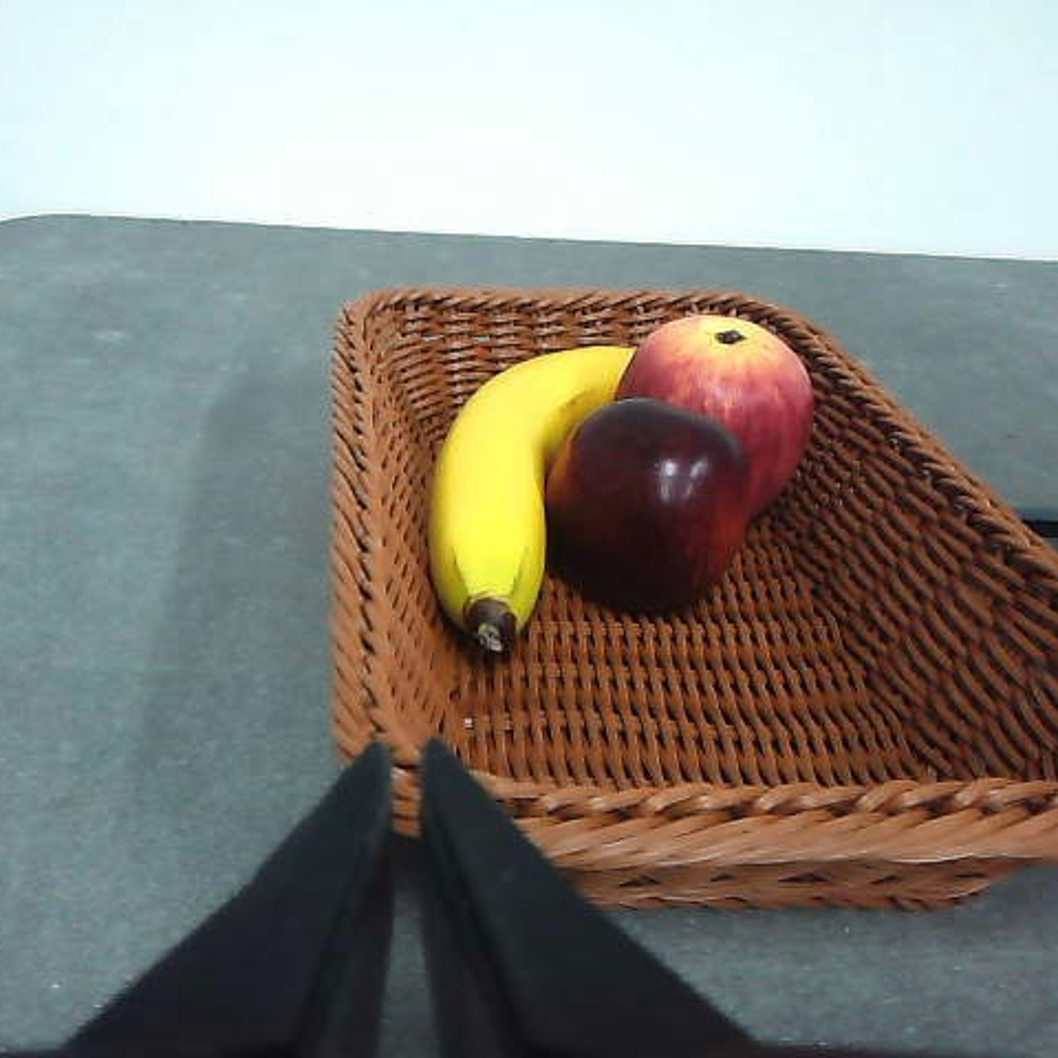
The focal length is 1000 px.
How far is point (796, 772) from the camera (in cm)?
27.2
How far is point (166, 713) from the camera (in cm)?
29.3
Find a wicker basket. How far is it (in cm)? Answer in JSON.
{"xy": [721, 814], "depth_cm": 19.2}
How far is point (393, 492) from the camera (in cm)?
30.7
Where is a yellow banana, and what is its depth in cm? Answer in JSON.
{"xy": [499, 488], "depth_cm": 31.4}
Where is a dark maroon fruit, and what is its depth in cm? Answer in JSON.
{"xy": [649, 501], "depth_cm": 29.9}
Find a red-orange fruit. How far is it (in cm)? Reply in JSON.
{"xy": [721, 380], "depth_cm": 33.6}
